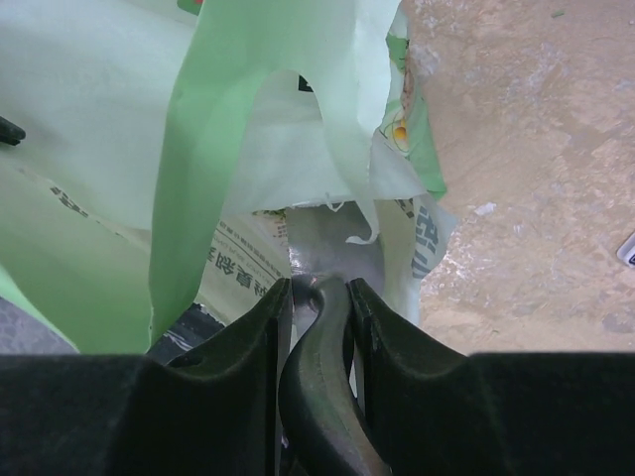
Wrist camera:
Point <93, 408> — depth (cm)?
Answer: about 3.2 centimeters
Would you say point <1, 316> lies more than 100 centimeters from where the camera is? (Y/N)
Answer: N
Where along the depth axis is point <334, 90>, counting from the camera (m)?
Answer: about 0.119 meters
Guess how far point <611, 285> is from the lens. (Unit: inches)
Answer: about 12.2 inches
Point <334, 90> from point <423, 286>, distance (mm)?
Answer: about 262 millimeters
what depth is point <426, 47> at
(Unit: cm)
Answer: about 28.3 centimeters
